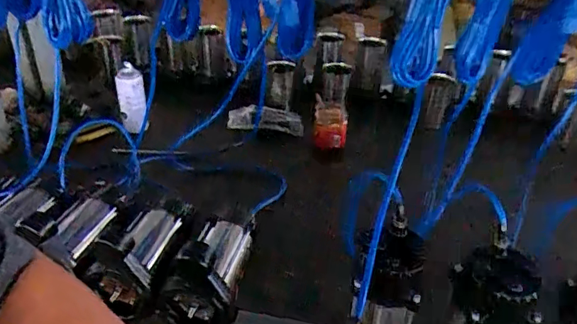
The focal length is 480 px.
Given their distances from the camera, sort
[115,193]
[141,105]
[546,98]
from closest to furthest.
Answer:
[115,193] < [141,105] < [546,98]

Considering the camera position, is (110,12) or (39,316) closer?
(39,316)

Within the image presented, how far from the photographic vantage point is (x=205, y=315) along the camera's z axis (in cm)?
72.7

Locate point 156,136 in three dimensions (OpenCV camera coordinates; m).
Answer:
(-0.391, -0.076, 1.419)

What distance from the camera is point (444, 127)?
1315mm

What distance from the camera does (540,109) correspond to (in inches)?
55.27

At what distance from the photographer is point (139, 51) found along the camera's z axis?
1473 mm

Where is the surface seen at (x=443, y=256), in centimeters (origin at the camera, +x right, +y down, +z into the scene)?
(19.2, 11.7, 59.1)

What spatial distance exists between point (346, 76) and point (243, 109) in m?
0.344

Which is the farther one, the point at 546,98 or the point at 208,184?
the point at 546,98

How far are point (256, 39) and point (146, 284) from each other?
449 millimetres

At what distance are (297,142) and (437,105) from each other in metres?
0.459

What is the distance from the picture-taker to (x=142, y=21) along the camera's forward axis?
1433mm

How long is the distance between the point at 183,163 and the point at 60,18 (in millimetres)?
484

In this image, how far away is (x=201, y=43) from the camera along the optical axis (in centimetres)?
143.8

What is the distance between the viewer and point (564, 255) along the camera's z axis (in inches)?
23.56

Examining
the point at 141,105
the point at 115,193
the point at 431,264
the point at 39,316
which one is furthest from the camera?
the point at 141,105

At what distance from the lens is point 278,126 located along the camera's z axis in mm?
1262

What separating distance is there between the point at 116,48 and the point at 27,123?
0.399 metres

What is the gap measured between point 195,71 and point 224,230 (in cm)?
77.0

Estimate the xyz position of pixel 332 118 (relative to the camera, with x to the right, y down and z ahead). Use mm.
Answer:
(110, -110, 1202)

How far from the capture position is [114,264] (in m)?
0.723

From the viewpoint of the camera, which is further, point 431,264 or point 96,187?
point 96,187
